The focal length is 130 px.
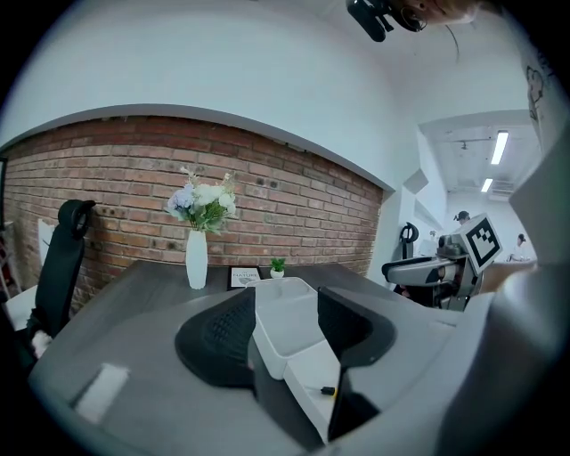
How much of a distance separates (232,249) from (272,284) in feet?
1.075

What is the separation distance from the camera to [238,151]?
0.565 meters

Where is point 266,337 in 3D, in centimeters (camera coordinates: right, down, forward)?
(-3.5, 20.4, 20.6)

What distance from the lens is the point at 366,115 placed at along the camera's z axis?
69.9 cm

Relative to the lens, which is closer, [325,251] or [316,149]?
[316,149]

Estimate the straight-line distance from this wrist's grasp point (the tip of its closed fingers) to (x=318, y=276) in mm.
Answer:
627

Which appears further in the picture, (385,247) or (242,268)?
(385,247)

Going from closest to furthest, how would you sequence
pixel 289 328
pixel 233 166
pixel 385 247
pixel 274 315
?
1. pixel 289 328
2. pixel 274 315
3. pixel 233 166
4. pixel 385 247

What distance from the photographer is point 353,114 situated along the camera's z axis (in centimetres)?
64.8

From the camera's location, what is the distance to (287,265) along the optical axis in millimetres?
770

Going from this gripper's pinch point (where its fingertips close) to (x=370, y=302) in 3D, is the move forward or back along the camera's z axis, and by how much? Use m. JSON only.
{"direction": "back", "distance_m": 0.049}

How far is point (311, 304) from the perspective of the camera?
330mm

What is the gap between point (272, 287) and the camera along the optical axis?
1.253 feet

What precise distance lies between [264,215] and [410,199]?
137.0 cm

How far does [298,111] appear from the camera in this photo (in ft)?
1.688

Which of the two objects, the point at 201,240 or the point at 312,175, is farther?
the point at 312,175

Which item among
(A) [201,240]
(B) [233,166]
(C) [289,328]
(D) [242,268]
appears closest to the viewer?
(C) [289,328]

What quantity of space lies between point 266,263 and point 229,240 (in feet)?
0.767

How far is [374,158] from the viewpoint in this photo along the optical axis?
0.780 m

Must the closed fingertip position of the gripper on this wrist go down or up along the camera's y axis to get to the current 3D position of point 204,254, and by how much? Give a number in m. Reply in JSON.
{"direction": "down", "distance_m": 0.040}

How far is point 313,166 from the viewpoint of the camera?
74.6cm

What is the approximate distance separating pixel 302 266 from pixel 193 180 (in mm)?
697

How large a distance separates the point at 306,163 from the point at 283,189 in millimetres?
214

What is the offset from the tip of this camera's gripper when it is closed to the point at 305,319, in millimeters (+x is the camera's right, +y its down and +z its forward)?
(38, 159, 161)

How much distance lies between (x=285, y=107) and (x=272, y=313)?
2.513 feet

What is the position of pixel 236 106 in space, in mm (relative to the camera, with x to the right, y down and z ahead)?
(-196, -479, 408)

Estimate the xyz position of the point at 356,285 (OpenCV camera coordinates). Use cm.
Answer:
(36.0, 29.9, 60.8)
